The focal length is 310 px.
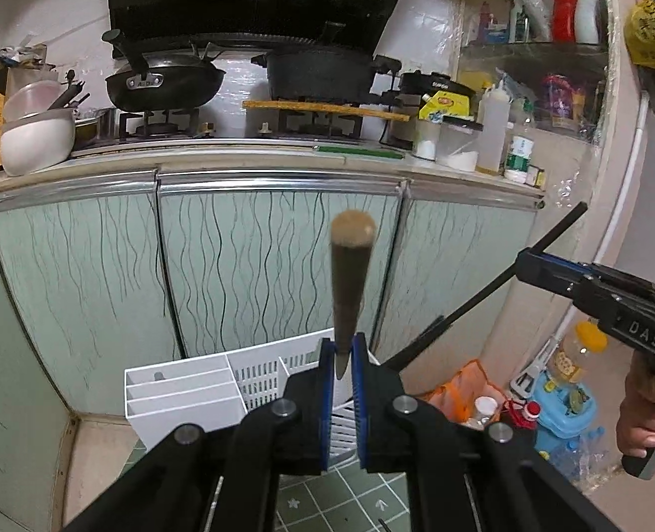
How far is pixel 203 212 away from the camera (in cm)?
49.5

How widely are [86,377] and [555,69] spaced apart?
61.17 inches

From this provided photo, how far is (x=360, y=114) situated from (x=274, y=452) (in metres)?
0.711

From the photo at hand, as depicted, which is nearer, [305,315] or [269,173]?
[269,173]

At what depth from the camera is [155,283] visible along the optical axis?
1.725 feet

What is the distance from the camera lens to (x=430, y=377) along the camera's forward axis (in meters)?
0.869

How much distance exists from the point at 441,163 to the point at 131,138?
746 mm

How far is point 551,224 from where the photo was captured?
0.649 metres

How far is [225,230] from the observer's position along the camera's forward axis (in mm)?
521

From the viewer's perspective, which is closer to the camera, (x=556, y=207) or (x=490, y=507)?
(x=490, y=507)

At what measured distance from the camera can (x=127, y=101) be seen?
0.526 meters

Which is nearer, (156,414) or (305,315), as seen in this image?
(156,414)

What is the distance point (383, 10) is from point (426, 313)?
0.912 metres

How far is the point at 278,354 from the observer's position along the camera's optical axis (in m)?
0.307

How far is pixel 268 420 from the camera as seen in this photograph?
73 mm

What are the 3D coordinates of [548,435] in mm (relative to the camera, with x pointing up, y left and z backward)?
(-488, -633, -615)

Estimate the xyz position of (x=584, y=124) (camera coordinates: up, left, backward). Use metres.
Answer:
(0.371, -0.650, -0.514)

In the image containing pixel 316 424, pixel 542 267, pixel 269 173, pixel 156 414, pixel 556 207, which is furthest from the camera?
pixel 556 207

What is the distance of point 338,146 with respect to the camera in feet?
1.894

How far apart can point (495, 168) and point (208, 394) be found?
77.0cm

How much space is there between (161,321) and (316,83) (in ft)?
2.073

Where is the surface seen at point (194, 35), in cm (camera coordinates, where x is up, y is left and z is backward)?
(74.4, 43.6, -71.7)

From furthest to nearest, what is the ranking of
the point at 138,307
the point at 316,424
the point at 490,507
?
the point at 138,307 → the point at 316,424 → the point at 490,507
